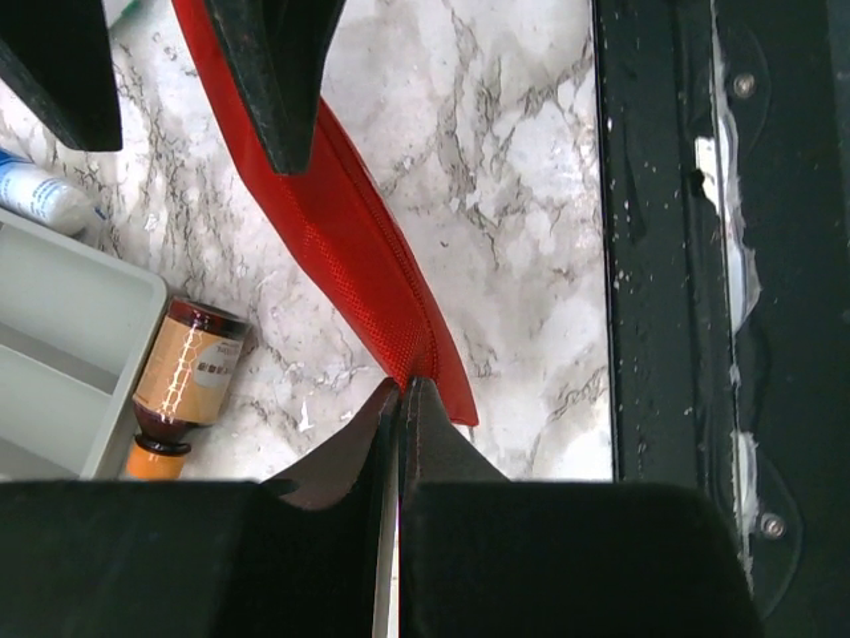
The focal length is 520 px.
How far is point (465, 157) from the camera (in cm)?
30.6
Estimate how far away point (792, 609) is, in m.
0.271
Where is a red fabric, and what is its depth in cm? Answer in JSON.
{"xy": [328, 215], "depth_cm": 15.2}
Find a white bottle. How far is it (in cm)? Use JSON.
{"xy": [33, 193], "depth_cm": 29.3}
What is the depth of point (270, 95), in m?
0.108
